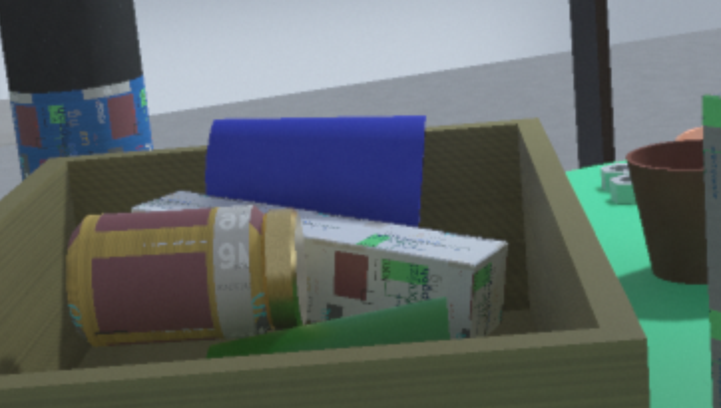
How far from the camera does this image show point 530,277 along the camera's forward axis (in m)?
0.83

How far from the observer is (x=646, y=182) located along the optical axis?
2.883 feet

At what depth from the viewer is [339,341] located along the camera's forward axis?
599mm

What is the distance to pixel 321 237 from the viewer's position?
679mm

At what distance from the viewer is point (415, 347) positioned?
471 mm

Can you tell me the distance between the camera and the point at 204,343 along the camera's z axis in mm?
857

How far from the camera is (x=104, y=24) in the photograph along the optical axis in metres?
0.89

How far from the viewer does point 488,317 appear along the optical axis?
67.6 centimetres
